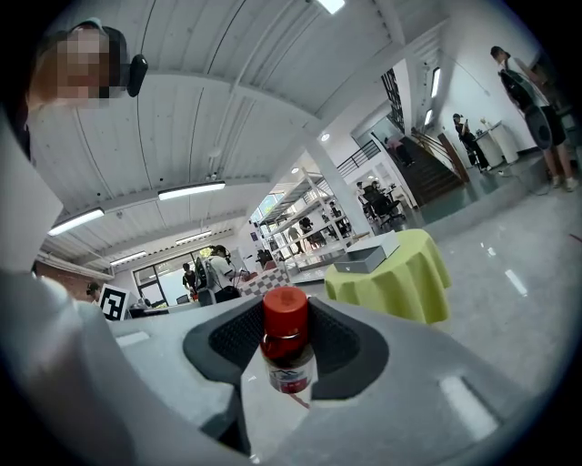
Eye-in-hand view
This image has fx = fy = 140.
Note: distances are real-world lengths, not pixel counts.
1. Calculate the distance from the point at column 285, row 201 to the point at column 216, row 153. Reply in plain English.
My estimate is 5.3 feet.
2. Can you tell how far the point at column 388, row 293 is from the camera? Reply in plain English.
1.4 feet, roughly.
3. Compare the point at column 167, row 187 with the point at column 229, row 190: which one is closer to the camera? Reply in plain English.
The point at column 167, row 187, it seems.
